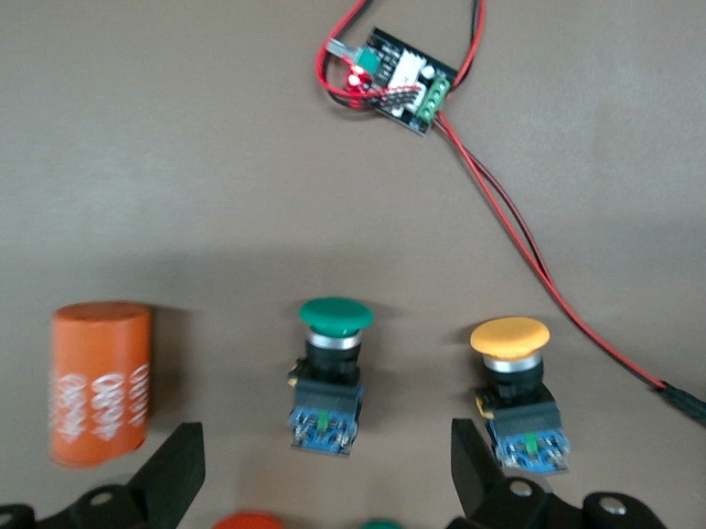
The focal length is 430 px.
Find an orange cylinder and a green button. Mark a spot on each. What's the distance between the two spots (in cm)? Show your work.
Orange cylinder: at (100, 384), depth ≈ 22.0 cm
Green button: at (329, 379), depth ≈ 22.2 cm
Offset across the image ≈ 11.9 cm
Depth offset = 22.2 - 22.0 = 0.2 cm
Total distance = √(offset across the image² + depth offset²) = √(11.9² + 0.2²) = 11.9 cm
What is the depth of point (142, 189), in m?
0.241
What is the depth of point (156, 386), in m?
0.259
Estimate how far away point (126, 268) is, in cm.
24.9
